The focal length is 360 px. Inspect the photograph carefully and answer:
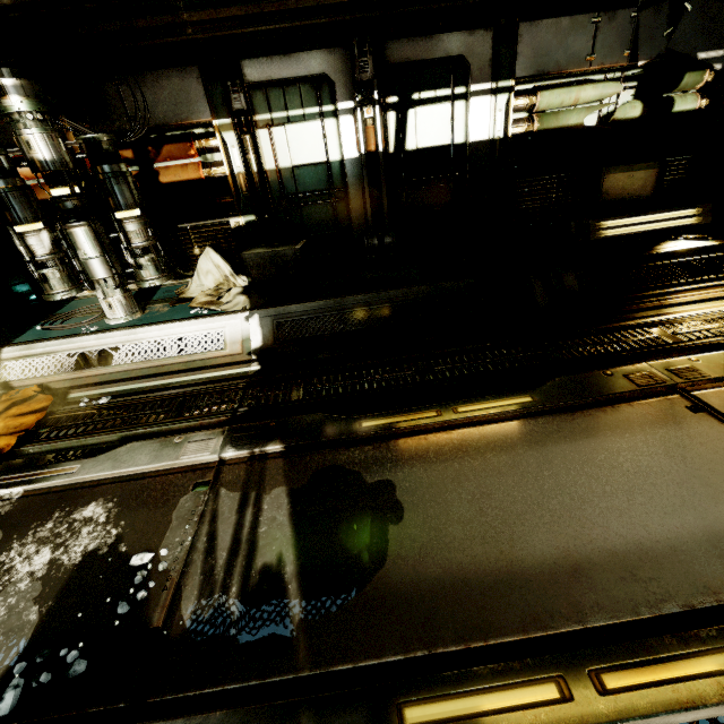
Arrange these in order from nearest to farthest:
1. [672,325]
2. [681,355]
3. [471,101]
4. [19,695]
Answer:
[19,695], [681,355], [672,325], [471,101]

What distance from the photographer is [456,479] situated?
7.66 feet

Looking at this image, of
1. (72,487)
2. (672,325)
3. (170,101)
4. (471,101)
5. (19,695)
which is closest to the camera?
(19,695)

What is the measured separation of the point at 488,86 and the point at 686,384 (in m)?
4.49

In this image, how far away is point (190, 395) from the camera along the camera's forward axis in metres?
3.56

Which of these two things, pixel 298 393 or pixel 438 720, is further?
pixel 298 393

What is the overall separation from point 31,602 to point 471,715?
2.28 meters

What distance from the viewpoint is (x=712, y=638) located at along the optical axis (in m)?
1.45

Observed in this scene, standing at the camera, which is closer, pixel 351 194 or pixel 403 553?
pixel 403 553

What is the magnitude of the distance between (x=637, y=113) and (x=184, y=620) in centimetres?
765

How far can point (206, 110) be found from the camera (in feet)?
15.5

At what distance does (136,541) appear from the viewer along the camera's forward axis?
87.3 inches

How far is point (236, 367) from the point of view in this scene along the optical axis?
4031 millimetres

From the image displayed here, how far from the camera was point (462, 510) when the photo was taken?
83.9 inches

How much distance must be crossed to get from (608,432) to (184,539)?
9.41ft

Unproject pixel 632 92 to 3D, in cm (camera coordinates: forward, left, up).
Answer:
(527, -395, 393)

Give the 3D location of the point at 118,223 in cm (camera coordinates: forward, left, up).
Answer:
(381, 257, 146)

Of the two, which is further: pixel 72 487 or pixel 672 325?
pixel 672 325

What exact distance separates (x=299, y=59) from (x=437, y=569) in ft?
18.8

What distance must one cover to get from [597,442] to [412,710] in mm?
1942

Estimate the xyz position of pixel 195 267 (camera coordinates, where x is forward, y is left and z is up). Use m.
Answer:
(5.64, 2.60, 1.47)

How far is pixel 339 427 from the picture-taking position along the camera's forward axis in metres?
2.86

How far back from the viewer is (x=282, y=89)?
4.73 metres
